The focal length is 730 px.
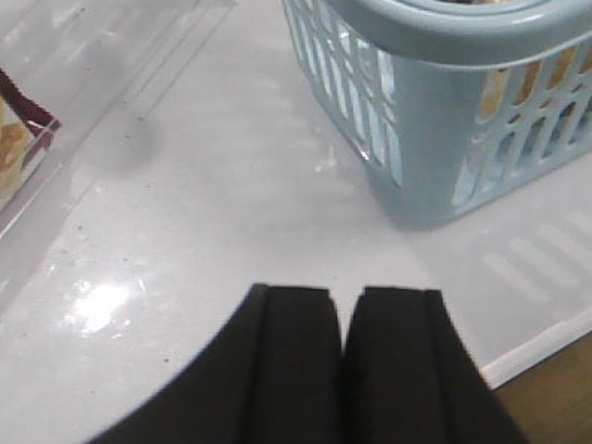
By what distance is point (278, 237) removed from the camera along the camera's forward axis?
427 mm

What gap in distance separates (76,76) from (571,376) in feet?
3.17

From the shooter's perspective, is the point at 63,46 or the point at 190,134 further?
the point at 63,46

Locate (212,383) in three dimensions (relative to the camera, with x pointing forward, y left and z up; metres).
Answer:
(0.088, 0.010, -0.019)

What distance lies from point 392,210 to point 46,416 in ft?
0.70

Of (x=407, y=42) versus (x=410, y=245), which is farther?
(x=410, y=245)

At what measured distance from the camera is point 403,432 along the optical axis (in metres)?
0.08

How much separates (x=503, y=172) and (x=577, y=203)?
0.197ft

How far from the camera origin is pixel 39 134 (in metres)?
0.45

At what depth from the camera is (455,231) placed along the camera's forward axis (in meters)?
0.42

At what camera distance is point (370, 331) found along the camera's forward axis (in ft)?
0.33

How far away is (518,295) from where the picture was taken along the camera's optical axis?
39.6cm

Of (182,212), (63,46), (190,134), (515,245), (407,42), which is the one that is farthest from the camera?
(63,46)

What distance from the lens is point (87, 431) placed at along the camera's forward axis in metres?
0.38

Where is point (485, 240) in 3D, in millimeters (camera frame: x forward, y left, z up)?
(415, -109, -11)

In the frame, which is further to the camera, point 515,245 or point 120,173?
point 120,173

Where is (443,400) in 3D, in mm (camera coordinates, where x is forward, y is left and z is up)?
(86, -17, -21)

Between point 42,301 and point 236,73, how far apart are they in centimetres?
19.2

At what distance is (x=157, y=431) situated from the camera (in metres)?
0.08

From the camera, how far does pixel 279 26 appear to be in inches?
20.49

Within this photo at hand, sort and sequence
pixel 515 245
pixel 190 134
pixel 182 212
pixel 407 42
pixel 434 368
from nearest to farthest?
pixel 434 368 → pixel 407 42 → pixel 515 245 → pixel 182 212 → pixel 190 134

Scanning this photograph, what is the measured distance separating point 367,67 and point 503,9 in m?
0.11
